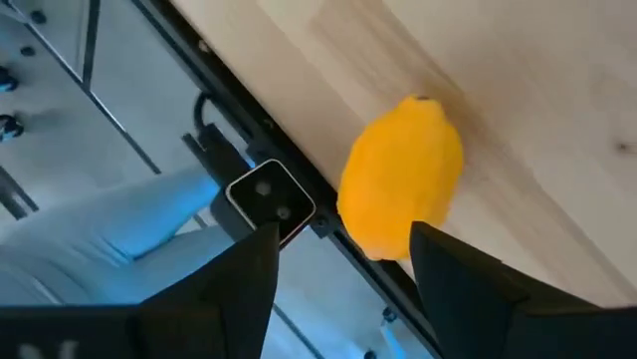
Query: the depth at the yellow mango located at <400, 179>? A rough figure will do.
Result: 119 millimetres.
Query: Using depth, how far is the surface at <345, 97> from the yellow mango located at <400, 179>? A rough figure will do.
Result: 65 millimetres.
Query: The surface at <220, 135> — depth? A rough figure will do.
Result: 195 millimetres.
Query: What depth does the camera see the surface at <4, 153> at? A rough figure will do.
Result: 2593 millimetres.
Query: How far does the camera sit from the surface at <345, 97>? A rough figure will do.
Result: 166 millimetres.
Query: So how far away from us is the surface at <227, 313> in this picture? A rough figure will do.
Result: 57 millimetres.
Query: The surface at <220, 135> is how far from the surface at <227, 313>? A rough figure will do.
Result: 154 millimetres.
